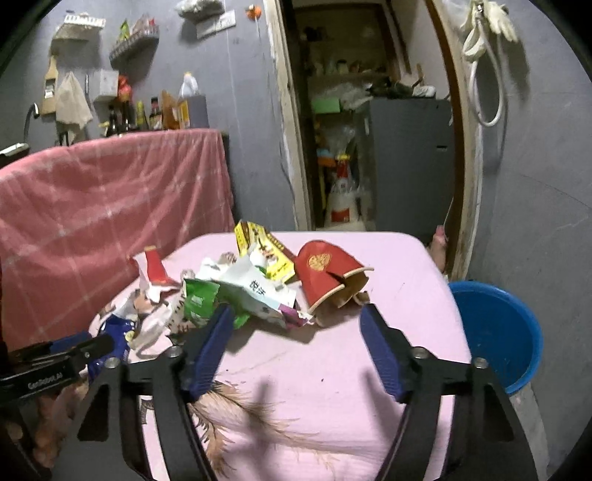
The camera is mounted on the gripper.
How much farther from the camera is point (380, 184) than point (255, 260)?
[1] 822 mm [2] 1782 mm
Answer:
[1] 822 mm
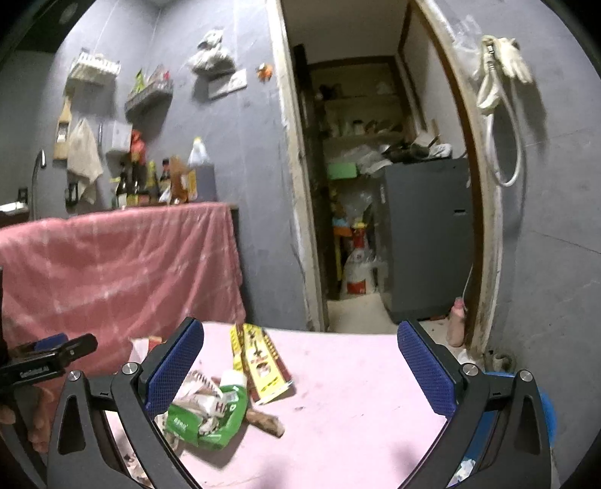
How much farther from the camera is point (324, 151) than point (394, 306)?
[1] 185 mm [2] 374 mm [3] 91 mm [4] 755 mm
Answer:
[4] 755 mm
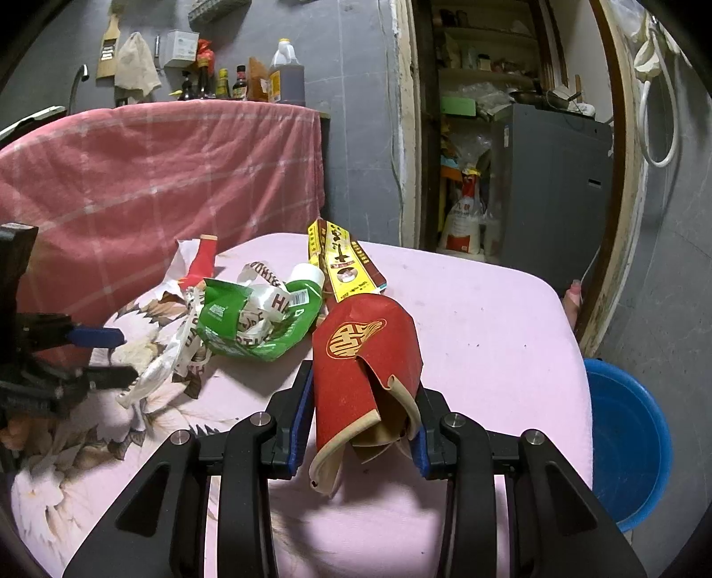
How much farther from the camera is point (481, 123) than point (280, 197)?
[1] 840 mm [2] 444 mm
Answer:
[1] 840 mm
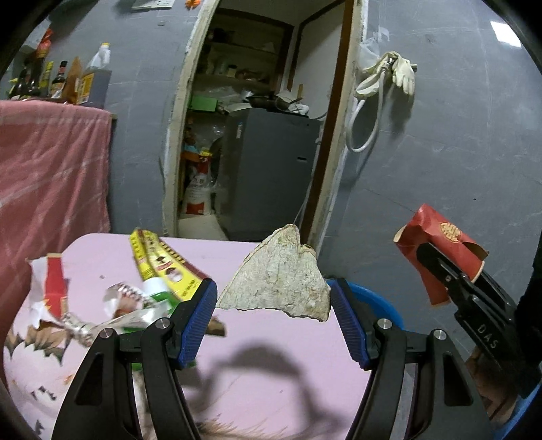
How much farther from the camera is point (395, 289) than point (172, 136)?
[1] 110 mm [2] 61 mm
Answer:
[1] 110 mm
